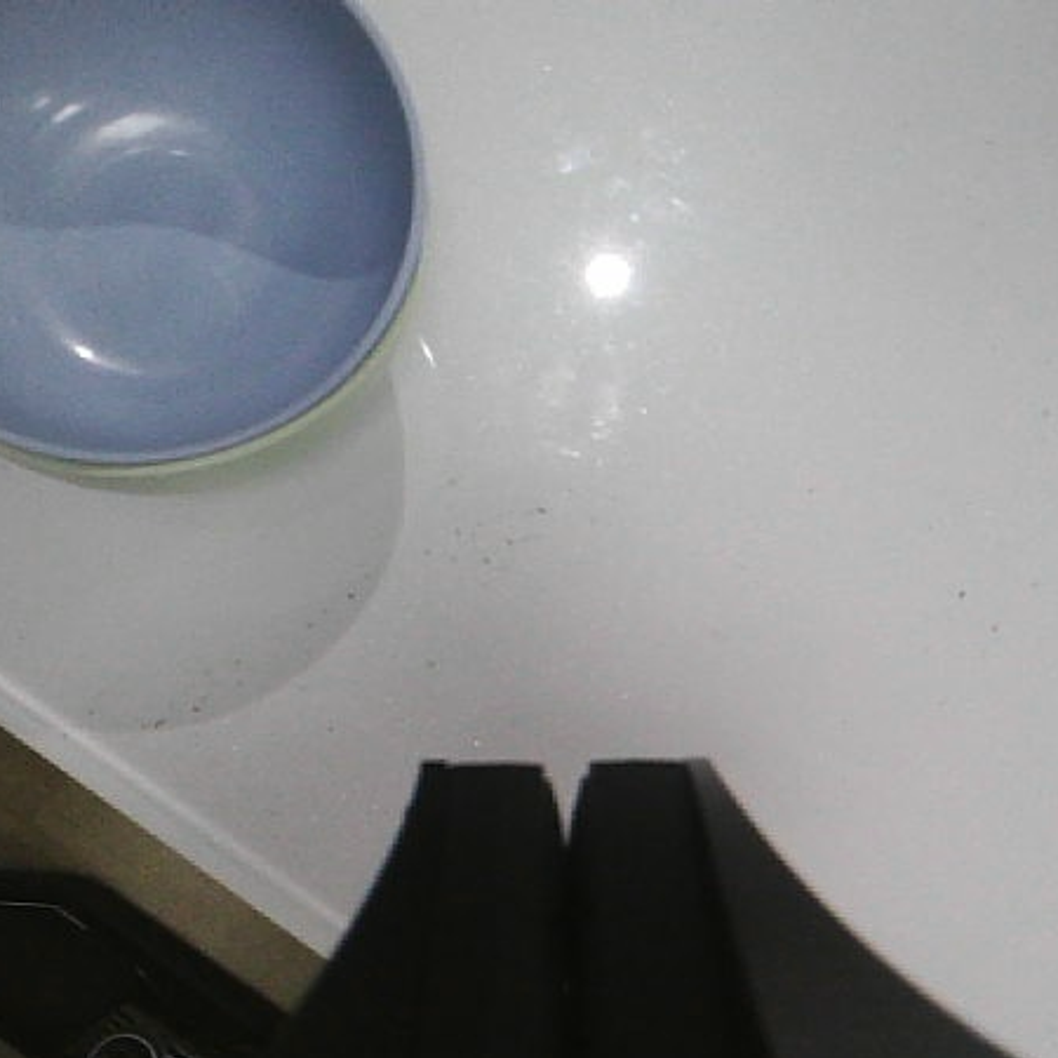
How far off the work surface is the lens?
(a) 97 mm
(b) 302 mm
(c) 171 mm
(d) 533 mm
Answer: (b) 302 mm
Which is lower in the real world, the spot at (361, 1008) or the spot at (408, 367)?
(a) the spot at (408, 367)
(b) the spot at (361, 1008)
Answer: (a) the spot at (408, 367)
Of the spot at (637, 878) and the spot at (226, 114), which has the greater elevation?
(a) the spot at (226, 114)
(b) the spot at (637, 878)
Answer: (b) the spot at (637, 878)
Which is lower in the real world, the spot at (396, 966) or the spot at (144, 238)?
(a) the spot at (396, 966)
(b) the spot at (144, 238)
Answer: (b) the spot at (144, 238)
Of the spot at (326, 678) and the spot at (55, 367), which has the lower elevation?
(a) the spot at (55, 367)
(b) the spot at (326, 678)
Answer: (b) the spot at (326, 678)
